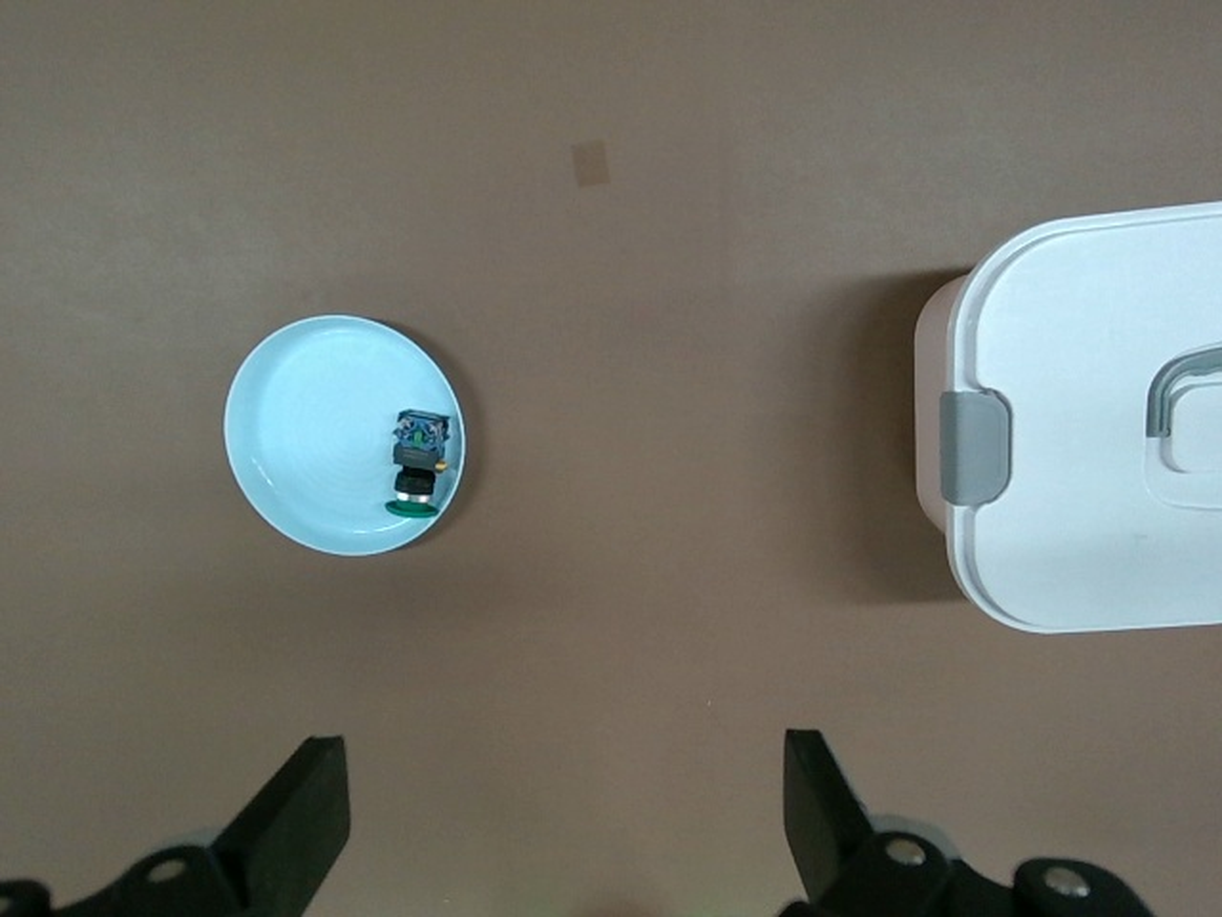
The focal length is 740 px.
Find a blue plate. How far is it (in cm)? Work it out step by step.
Pixel: (306, 409)
Opposite edges: (224, 435), (466, 435)
Size in the image = 466 − 224 = 242 px
True size ≈ 18.7 cm
Depth = focal length × true size / size in the image = 740 × 18.7 / 242 = 57.2 cm
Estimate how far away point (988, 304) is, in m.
0.396
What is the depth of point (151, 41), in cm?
52.4
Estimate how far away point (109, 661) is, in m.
0.625
